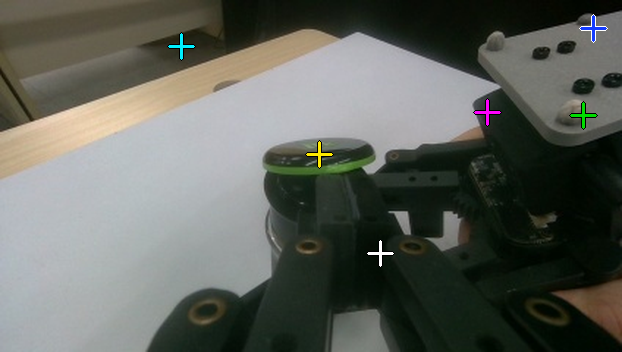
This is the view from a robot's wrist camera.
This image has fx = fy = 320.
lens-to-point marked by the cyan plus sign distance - 190.1 centimeters
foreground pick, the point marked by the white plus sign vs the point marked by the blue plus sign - the point marked by the white plus sign
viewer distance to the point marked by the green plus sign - 7.5 centimeters
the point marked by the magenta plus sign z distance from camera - 11.4 centimeters
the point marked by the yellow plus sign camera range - 11.5 centimeters
